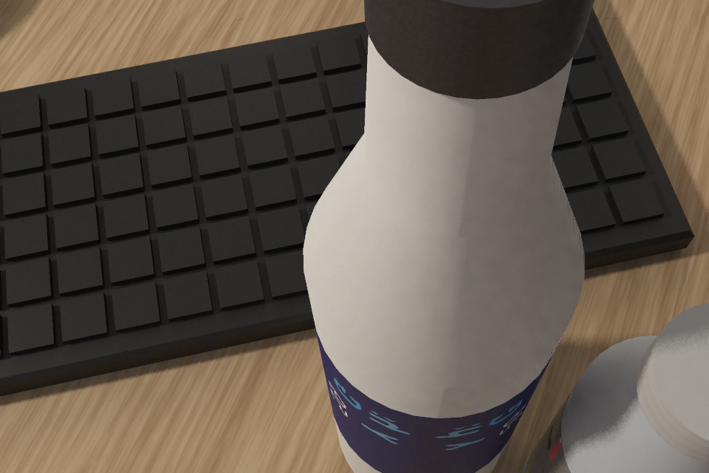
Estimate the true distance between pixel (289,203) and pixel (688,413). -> 194 mm
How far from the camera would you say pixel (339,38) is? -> 366 mm
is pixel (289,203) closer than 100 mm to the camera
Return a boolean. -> false
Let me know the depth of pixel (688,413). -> 169 mm
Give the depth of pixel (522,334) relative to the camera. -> 166 mm
